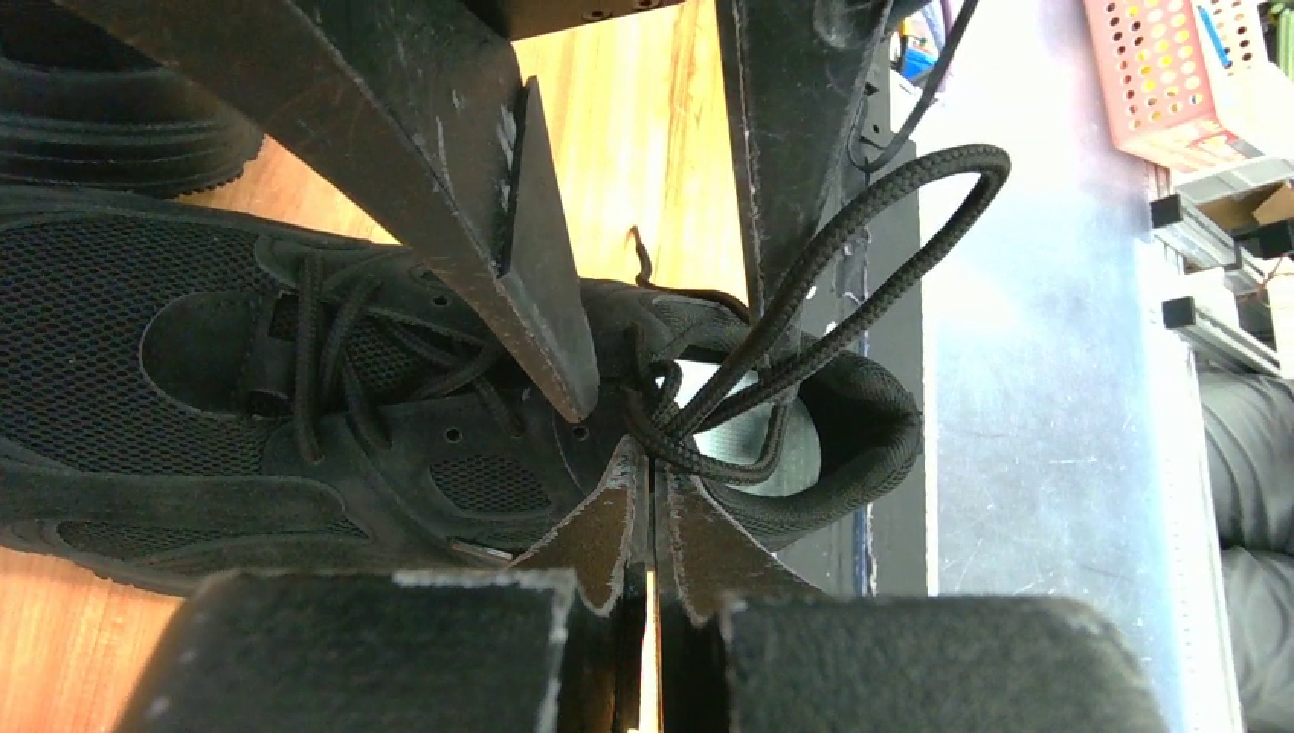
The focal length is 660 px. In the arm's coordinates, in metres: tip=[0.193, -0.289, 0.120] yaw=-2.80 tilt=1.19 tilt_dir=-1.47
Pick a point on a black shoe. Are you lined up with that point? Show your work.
Black shoe: at (115, 125)
Going straight down, the gripper lands at: (492, 477)
Gap right in the picture ~ -0.116 m
Gap up in the picture ~ 0.074 m
Picture right, in the arm's axes = (cos(yaw), sin(yaw)) = (cos(-2.80), sin(-2.80)) = (-0.942, -0.335)
Picture up, in the arm's axes = (-sin(yaw), cos(yaw)) = (0.335, -0.942)
Move = gap right * picture right + gap up * picture up = -0.116 * (-0.942, -0.335) + 0.074 * (0.335, -0.942) = (0.134, -0.031) m
Target = tip + move = (0.193, -0.289) + (0.134, -0.031) = (0.327, -0.320) m
Length of the move = sqrt(0.134**2 + (-0.031)**2) = 0.138 m
Lined up (within 0.02 m)? 0.138 >= 0.02, so no
